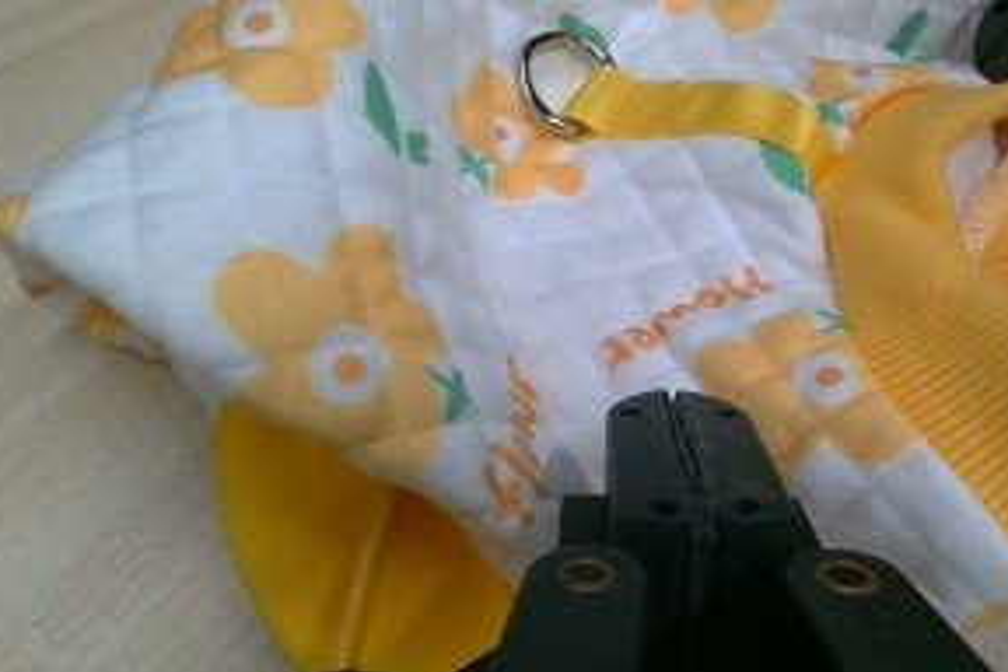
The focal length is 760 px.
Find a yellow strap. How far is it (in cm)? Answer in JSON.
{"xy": [624, 106], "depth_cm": 14.5}
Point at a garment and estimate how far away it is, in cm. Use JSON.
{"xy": [411, 274], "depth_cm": 9.2}
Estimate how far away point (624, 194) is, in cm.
13.5
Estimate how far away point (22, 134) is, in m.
0.140
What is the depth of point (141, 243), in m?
0.081
